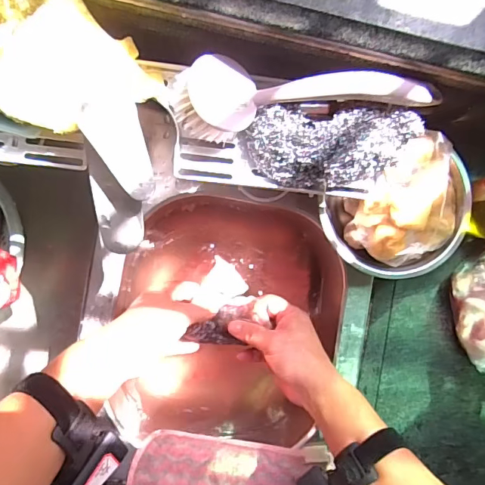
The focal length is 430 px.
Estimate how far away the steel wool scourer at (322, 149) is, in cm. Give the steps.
Opposite edges: (242, 132), (421, 135)
True size parallel to the image plane ≈ 16.8 cm
Size in the image = sqrt((421 - 242)^2 + (135 - 132)^2) = 179 px
Depth = focal length * true size / size in the image = 430 * 16.8 / 179 = 40.4 cm
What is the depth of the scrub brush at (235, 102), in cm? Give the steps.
Opposite edges: (175, 75), (438, 104)
True size parallel to the image plane ≈ 23.8 cm
Size in the image = sqrt((438 - 175)^2 + (104 - 75)^2) = 265 px
Depth = focal length * true size / size in the image = 430 * 23.8 / 265 = 38.6 cm
